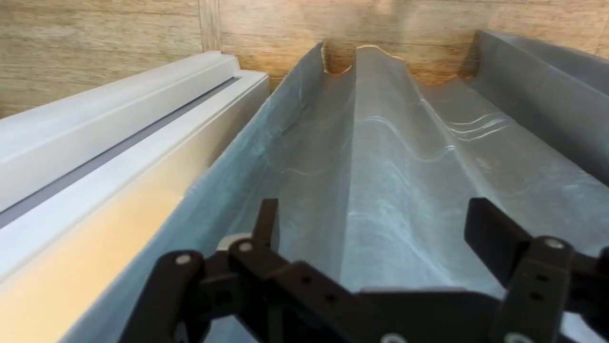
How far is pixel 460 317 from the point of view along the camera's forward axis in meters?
0.087

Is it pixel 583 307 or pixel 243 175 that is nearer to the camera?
pixel 583 307

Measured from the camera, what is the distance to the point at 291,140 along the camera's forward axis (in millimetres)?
629

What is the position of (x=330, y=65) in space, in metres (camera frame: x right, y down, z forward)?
(0.079, -0.363, 1.176)

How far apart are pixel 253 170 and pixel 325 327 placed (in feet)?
1.353

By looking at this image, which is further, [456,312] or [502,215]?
[502,215]

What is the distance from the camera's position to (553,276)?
9.4cm

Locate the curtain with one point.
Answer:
(390, 156)

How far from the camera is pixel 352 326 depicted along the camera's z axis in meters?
0.074

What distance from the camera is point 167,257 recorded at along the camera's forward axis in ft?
0.356

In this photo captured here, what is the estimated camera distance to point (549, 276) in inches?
3.69

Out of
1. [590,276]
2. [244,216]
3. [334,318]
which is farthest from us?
[244,216]

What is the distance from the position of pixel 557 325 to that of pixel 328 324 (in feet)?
0.160

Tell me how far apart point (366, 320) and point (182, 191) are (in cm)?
63.5

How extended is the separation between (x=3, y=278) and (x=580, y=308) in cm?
44.3

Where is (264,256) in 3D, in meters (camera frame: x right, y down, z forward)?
(-0.014, 0.027, 0.112)

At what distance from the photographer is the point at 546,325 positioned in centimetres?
7.4

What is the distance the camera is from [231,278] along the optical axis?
111 mm
